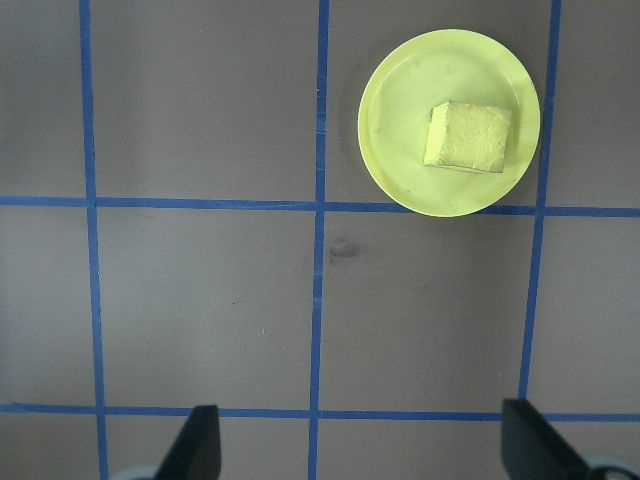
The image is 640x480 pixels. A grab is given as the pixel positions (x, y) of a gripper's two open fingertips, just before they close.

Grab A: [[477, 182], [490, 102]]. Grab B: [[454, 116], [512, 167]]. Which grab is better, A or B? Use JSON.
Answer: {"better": "A", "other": "finger_hits_object"}

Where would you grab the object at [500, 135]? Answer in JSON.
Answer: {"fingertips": [[449, 177], [473, 98]]}

